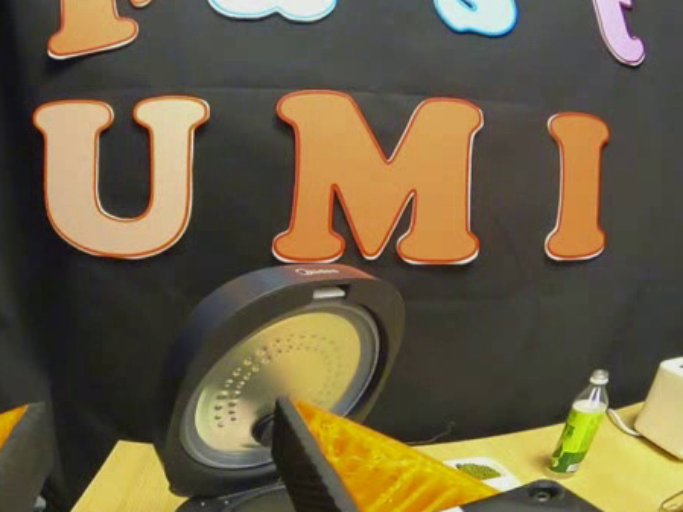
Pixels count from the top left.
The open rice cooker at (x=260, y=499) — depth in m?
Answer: 0.417 metres.
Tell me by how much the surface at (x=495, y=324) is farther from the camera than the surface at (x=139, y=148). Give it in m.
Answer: 0.148 metres.
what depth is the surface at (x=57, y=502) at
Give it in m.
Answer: 0.952 metres.
